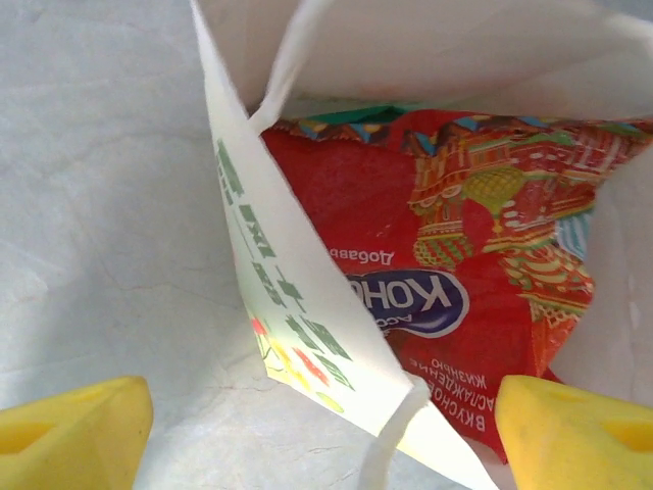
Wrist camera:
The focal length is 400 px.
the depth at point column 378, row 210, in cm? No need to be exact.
About 19 cm.
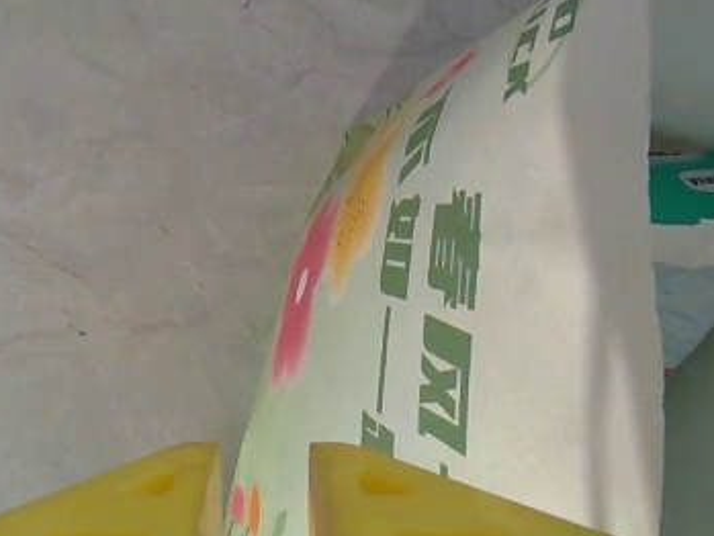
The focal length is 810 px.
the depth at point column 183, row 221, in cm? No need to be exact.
About 33 cm.
